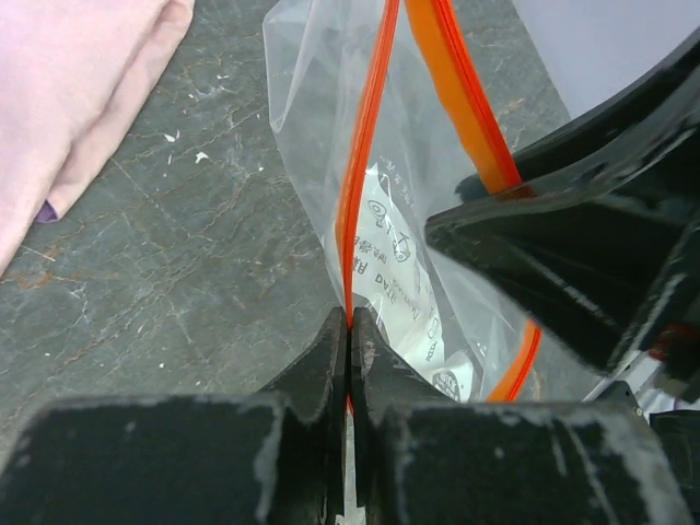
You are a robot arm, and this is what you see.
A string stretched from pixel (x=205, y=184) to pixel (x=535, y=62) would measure 19 inches.
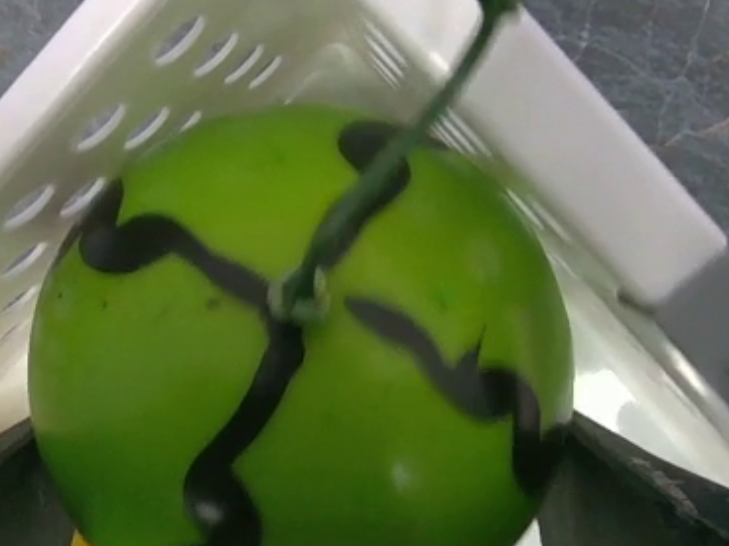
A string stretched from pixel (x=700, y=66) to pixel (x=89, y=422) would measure 5 inches.
